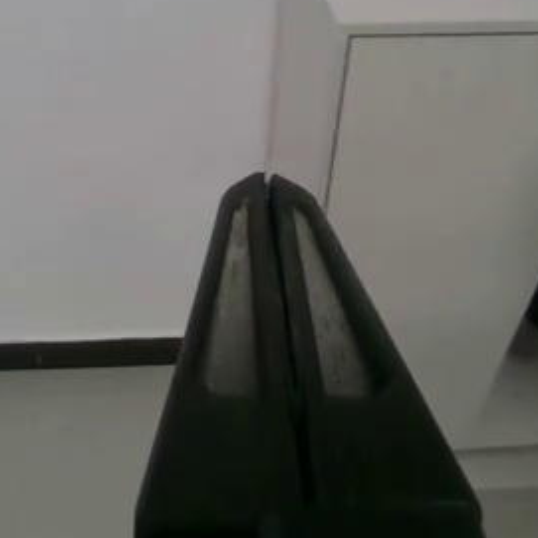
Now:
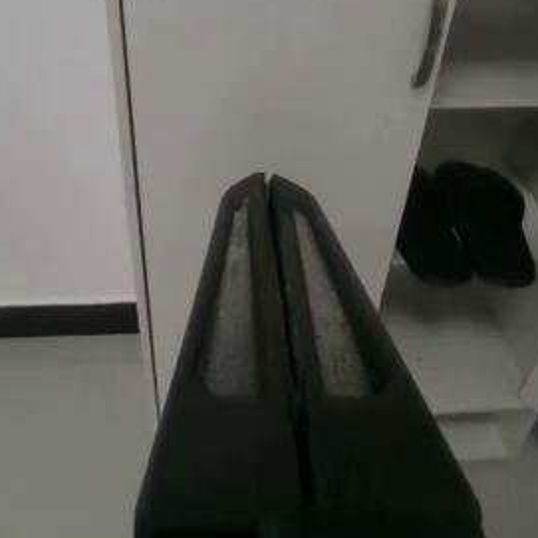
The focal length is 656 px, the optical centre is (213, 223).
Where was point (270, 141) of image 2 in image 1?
[441, 223]
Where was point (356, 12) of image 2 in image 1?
[534, 122]
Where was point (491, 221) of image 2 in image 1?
out of view
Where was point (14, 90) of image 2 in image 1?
[158, 151]
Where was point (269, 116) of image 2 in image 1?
[444, 203]
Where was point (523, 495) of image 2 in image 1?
out of view
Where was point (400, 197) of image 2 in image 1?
out of view
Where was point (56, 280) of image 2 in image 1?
[170, 316]
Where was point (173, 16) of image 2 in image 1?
[382, 128]
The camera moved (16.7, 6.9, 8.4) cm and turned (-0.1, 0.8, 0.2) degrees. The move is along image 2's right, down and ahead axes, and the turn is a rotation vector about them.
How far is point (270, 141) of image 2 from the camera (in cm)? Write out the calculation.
In image 1: (441, 223)
Lens distortion: small
With the camera's turn undone = (441, 223) rotated by (0.1, -0.8, -0.2) degrees = (431, 221)
Shift in x = 431 - 270 = 161 px
Pixels from centre = 431 - 213 = 218 px
Depth = (focal length * move right - pixels from centre * move ahead) / shift = (656 * 16.7 - 218 * 8.4) / 161 = (10955.2 - 1831.2) / 161 = 9124 / 161 = 56.7 cm
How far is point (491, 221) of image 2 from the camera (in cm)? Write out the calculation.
In image 1: out of view, so can't triangulate
Depth ~ 81.3 cm
